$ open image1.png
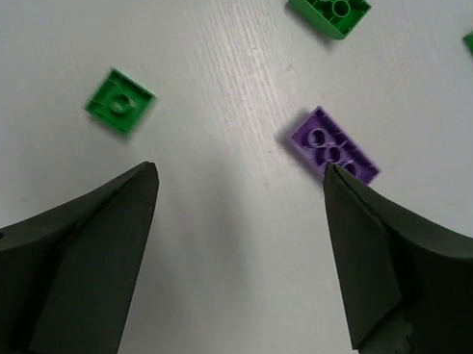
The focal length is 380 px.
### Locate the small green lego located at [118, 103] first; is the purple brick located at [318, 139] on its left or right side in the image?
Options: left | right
right

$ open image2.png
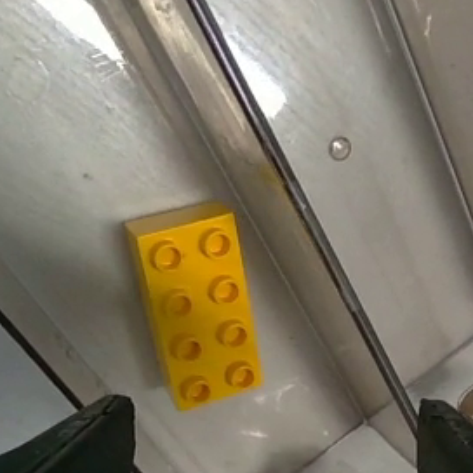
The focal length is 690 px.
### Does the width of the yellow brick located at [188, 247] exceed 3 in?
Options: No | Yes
No

